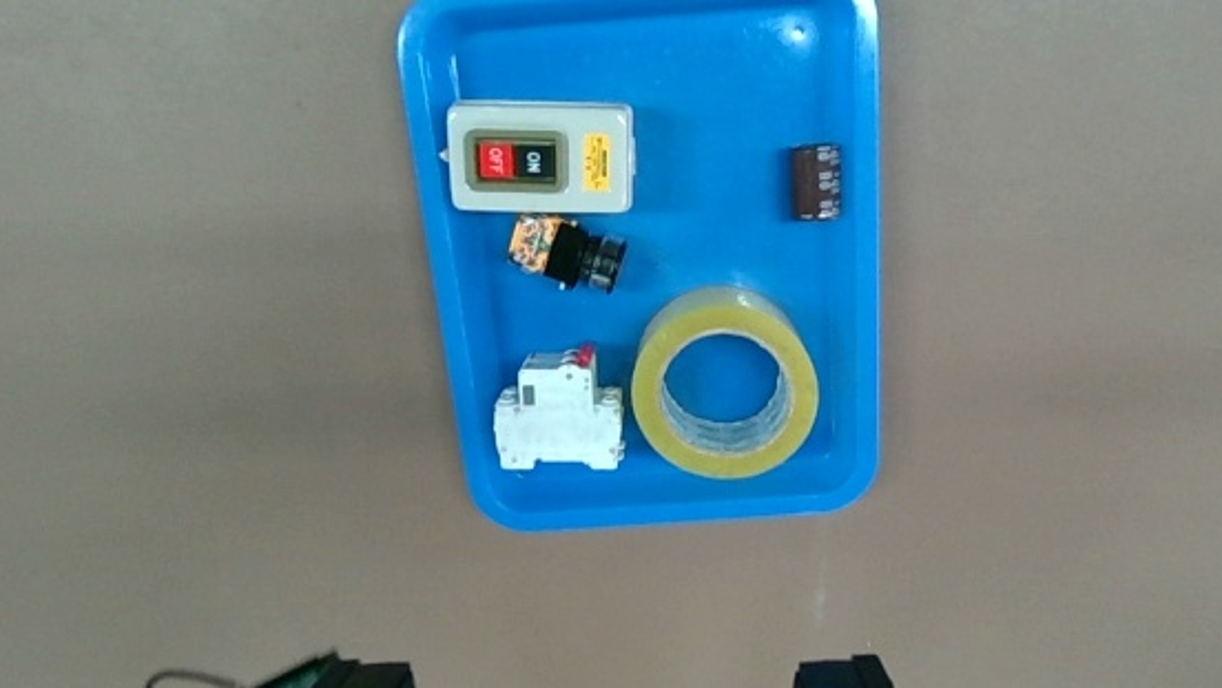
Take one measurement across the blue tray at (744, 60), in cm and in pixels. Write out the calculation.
Real size ≈ 26.3 cm
Edges: (431, 260), (877, 228)
Apparent size = √((877 - 431)² + (260 - 228)²) = 447 px
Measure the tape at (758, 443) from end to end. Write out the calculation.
Real size ≈ 11.8 cm
Edges: (677, 297), (763, 470)
Apparent size = √((763 - 677)² + (470 - 297)²) = 193 px
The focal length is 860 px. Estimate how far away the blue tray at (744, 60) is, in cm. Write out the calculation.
Depth = focal length · real size / apparent size = 860 · 26.3 / 447 = 50.6 cm
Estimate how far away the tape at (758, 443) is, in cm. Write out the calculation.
Depth = focal length · real size / apparent size = 860 · 11.8 / 193 = 52.6 cm
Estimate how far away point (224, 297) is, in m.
0.547
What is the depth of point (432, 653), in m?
0.635
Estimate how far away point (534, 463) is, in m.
0.570
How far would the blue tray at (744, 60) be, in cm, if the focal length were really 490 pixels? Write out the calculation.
Depth = focal length · real size / apparent size = 490 · 26.3 / 447 = 28.8 cm
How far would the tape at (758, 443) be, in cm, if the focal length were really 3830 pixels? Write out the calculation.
Depth = focal length · real size / apparent size = 3830 · 11.8 / 193 = 234.2 cm
